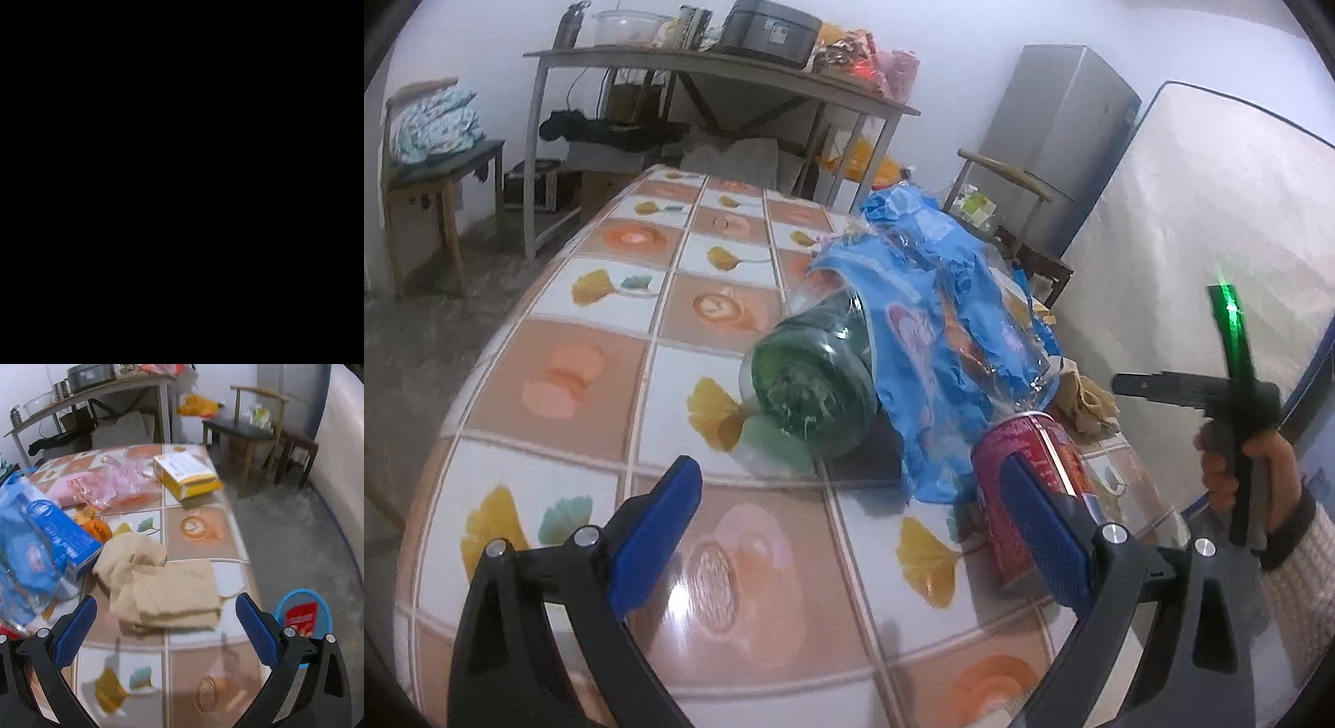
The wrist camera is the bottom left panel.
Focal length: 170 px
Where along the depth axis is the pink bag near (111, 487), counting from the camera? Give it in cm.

23.8 cm.

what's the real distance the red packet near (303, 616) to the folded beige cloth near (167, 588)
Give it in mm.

568 mm.

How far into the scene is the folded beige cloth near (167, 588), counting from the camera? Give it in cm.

15.5 cm.

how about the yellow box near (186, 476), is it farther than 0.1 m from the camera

Yes.

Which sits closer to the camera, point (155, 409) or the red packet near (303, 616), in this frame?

The red packet near (303, 616).

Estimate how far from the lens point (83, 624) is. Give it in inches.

3.1 in.

